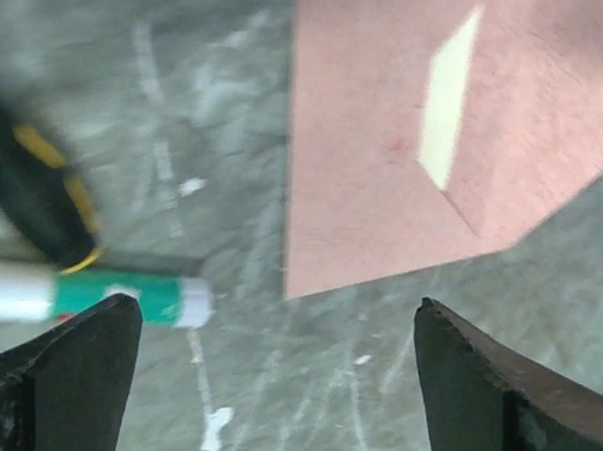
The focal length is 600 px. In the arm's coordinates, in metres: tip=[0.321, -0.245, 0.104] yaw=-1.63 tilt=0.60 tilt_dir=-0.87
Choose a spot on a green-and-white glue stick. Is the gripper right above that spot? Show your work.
Green-and-white glue stick: at (32, 294)
Where the gripper would land: (172, 176)
Offset right in the picture ≈ -0.055 m
Offset up in the picture ≈ -0.028 m
Picture right, in the arm's axes = (cos(yaw), sin(yaw)) = (cos(-1.63), sin(-1.63)) = (-0.059, -0.998)
Picture up, in the arm's axes = (-sin(yaw), cos(yaw)) = (0.998, -0.059)
Move = offset right × picture right + offset up × picture up = -0.055 × (-0.059, -0.998) + (-0.028) × (0.998, -0.059) = (-0.025, 0.057) m
New position = tip + move = (0.321, -0.245) + (-0.025, 0.057) = (0.296, -0.188) m
Distance to move = √((-0.025)² + 0.057²) = 0.062 m
Lined up (within 0.02 m)? 0.062 ≥ 0.02, so no
